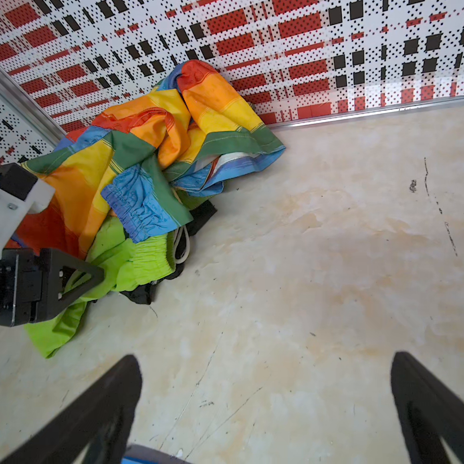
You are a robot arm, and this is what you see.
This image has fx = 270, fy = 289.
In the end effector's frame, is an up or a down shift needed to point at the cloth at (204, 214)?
Down
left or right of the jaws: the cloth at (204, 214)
Left
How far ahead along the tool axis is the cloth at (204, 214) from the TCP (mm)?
326 millimeters
